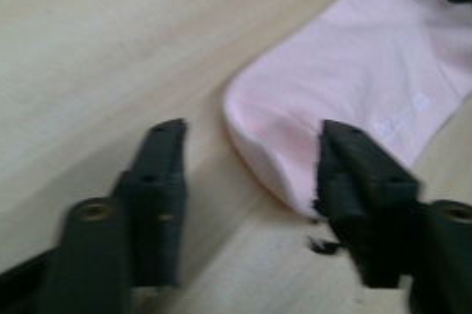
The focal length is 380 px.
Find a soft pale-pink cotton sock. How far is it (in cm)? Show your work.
Position in the image: (380, 68)
Endpoints: (322, 14), (426, 144)
Size in pixels = √((426 − 322)² + (144 − 14)²) = 166 px
Real size ≈ 7.8 cm
Distance = focal length × real size ÷ size in pixels = 380 × 7.8 ÷ 166 = 17.9 cm
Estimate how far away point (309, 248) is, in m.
0.135
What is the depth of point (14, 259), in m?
0.102
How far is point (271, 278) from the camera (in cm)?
12.6
